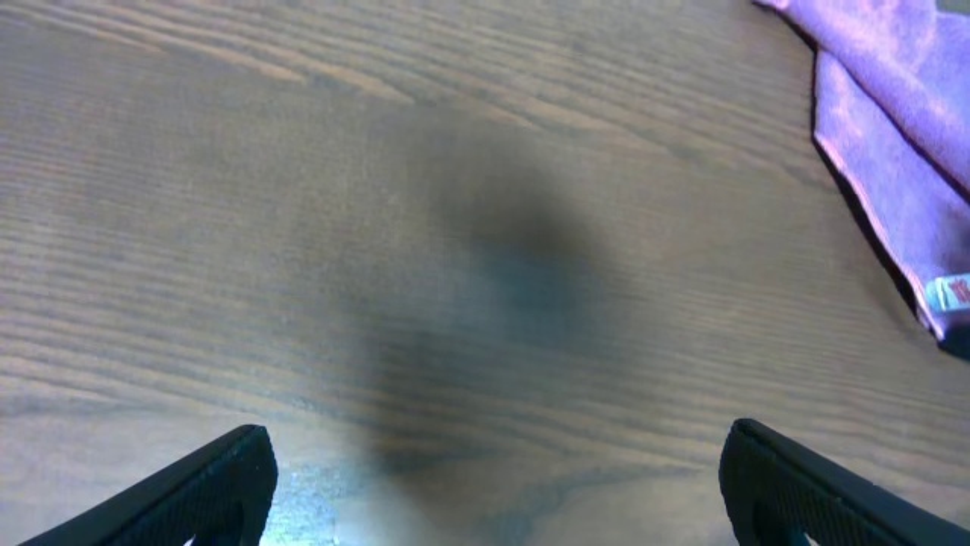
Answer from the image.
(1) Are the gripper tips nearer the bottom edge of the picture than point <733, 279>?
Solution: Yes
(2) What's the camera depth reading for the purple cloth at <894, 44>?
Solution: 36.0 centimeters
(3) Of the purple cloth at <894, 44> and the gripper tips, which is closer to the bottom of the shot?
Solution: The gripper tips
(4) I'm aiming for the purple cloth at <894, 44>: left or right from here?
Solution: Right
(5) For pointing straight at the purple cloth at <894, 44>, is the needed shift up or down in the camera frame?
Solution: Up
